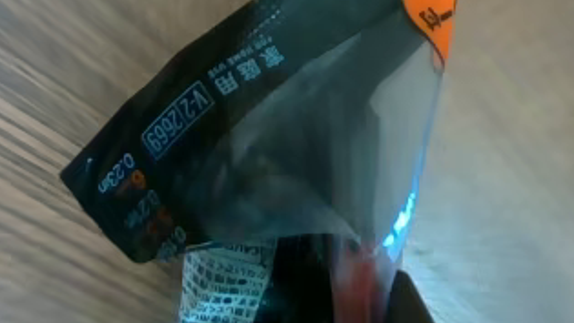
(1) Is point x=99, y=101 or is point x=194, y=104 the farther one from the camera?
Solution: Point x=99, y=101.
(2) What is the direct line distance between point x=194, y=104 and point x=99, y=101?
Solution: 3.5 centimetres.
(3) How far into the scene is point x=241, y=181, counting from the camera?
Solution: 9.4 centimetres.
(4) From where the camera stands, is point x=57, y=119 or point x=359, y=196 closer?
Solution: Point x=359, y=196.
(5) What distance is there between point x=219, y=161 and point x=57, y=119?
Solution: 4.5 centimetres.
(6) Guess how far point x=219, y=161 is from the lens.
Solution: 9.6 centimetres.
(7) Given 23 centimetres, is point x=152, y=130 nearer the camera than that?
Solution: Yes.
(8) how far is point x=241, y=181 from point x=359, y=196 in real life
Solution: 2.0 centimetres.
